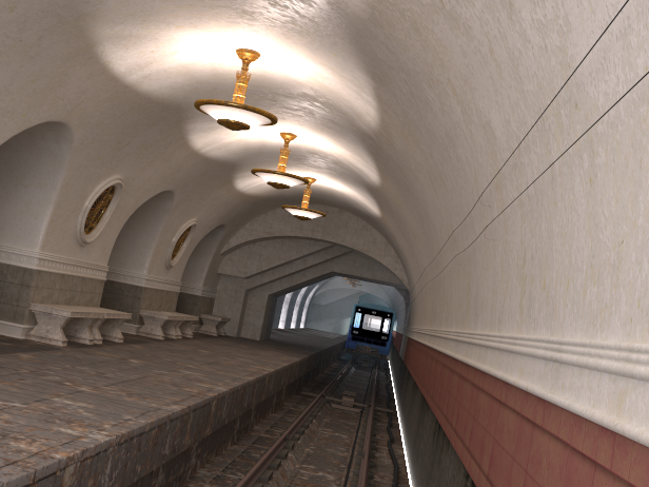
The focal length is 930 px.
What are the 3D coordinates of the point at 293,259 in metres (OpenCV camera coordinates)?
(-0.88, 0.46, 26.33)

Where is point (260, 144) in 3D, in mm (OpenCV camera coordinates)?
(-1164, -1796, 16943)

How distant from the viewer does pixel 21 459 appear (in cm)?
529

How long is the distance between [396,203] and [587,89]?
12.8 meters

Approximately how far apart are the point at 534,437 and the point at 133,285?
1543cm

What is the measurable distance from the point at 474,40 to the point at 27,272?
30.1 ft

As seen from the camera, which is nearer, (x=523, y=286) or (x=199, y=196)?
(x=523, y=286)

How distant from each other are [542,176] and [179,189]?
13.9 m

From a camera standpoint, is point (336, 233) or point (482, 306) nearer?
point (482, 306)

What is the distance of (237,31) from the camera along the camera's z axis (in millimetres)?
10222

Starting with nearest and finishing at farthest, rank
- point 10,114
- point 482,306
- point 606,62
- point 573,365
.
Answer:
point 606,62, point 573,365, point 482,306, point 10,114

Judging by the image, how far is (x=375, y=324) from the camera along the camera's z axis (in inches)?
1846

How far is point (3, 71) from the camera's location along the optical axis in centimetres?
939

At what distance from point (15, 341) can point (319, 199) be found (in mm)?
12829

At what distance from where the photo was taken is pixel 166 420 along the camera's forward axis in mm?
8299

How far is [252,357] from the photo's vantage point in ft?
61.6

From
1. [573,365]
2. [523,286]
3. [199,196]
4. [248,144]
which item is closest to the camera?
[573,365]

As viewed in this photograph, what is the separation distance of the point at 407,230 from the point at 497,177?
11.3 m

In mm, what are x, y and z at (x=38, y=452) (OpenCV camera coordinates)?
(-1716, 1254, 5561)

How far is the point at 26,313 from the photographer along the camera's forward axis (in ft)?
42.1

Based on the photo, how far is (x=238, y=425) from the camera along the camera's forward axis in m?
14.3

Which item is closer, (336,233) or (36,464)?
(36,464)

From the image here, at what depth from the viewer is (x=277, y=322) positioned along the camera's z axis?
4432 cm
